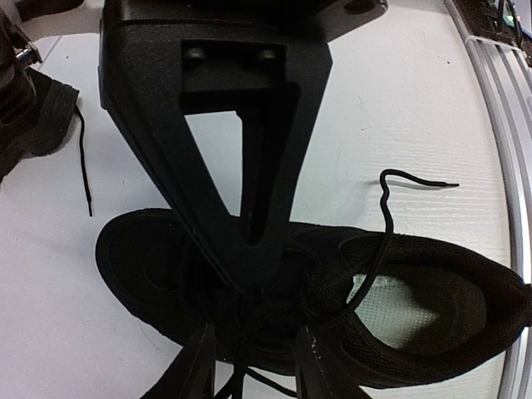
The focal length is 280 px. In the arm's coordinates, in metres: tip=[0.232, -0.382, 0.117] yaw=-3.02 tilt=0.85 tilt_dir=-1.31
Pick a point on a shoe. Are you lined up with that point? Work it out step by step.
Shoe: pixel (409, 311)
Going straight down, the gripper lands at: (270, 331)
Offset right in the picture ≈ 0.079 m
Offset up in the picture ≈ 0.002 m
Picture right, in the arm's axes = (cos(yaw), sin(yaw)) = (cos(-3.02), sin(-3.02)) = (-0.993, -0.121)
Picture up, in the arm's axes = (-sin(yaw), cos(yaw)) = (0.121, -0.993)
Move = offset right · picture right + offset up · picture up = 0.079 · (-0.993, -0.121) + 0.002 · (0.121, -0.993) = (-0.078, -0.012) m
Target = tip + move = (0.232, -0.382) + (-0.078, -0.012) = (0.154, -0.394) m
Distance to move = √((-0.078)² + (-0.012)²) = 0.079 m
Lined up (within 0.02 m)? 0.079 ≥ 0.02, so no
